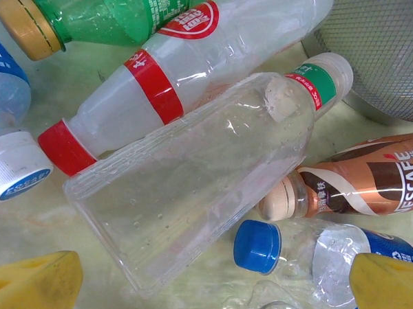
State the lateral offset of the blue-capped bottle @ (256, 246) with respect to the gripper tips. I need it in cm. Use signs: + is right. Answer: 2.4
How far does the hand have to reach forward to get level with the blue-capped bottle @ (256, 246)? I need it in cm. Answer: 4.7
